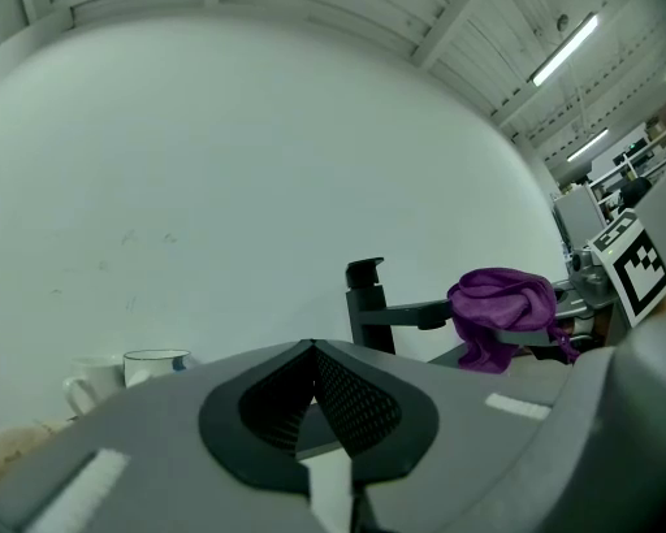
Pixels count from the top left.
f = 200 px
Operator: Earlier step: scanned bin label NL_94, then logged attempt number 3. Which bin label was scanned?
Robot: The scanned bin label was NL_94.
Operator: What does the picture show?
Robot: A wide-angle view past a robot gripper shows a white wall, mugs at the left, and a purple cloth draped on a black arm at the right.
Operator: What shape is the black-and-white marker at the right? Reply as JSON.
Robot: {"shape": "square"}
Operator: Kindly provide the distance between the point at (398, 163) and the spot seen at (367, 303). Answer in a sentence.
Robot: Going straight from the point at (398, 163) to the spot seen at (367, 303) covers 45.7 centimeters.
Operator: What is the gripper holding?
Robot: Nothing visible
